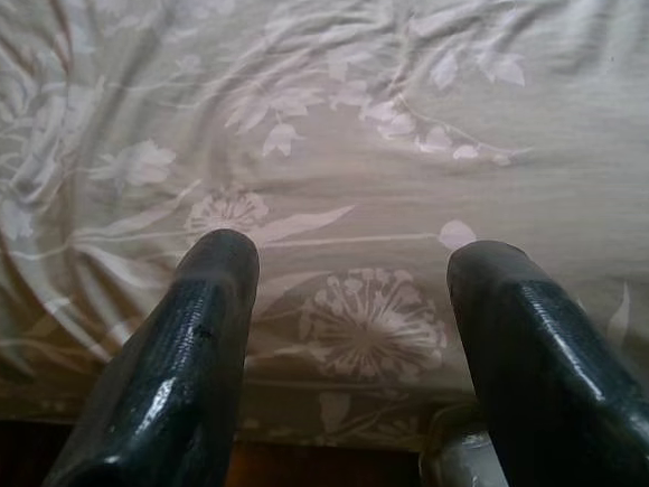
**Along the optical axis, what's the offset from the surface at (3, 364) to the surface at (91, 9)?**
By about 0.117 metres.

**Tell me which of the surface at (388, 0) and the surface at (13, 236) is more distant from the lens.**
I think the surface at (388, 0).

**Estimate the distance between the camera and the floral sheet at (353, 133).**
Roughly 0.324 metres from the viewpoint.

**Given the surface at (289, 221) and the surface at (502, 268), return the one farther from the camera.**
The surface at (289, 221) lies farther out.

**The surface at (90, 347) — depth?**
The surface at (90, 347) sits about 0.292 metres away.

